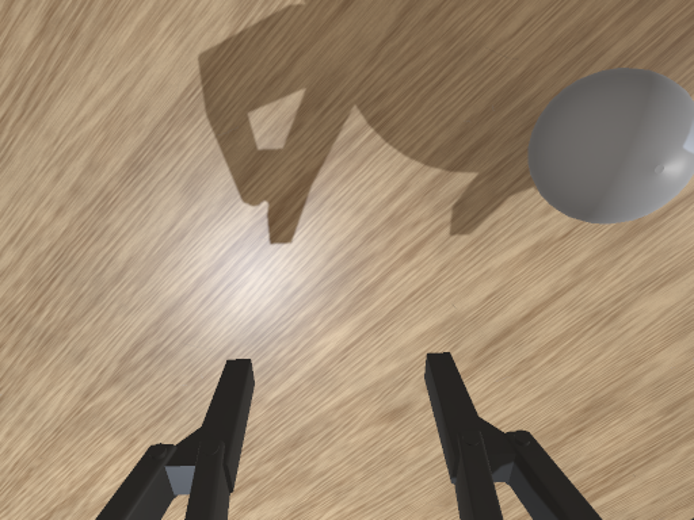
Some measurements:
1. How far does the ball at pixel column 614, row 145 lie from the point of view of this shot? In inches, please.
5.7 in.
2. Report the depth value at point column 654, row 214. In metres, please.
0.215 m.
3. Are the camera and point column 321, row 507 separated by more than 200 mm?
Yes
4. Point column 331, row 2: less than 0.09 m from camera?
No
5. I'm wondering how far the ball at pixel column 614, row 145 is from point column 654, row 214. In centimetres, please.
I get 9.4 cm.
